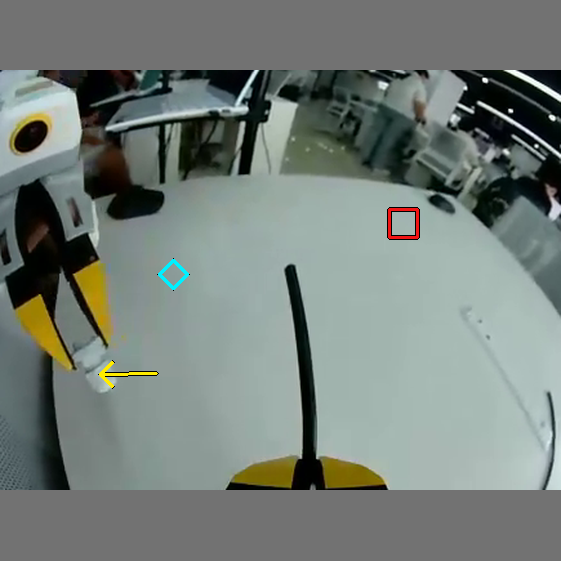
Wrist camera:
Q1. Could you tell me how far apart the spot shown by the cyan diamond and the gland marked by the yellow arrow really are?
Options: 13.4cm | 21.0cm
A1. 21.0cm

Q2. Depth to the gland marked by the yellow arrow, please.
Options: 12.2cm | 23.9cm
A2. 12.2cm

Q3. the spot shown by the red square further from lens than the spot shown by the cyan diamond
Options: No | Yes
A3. Yes

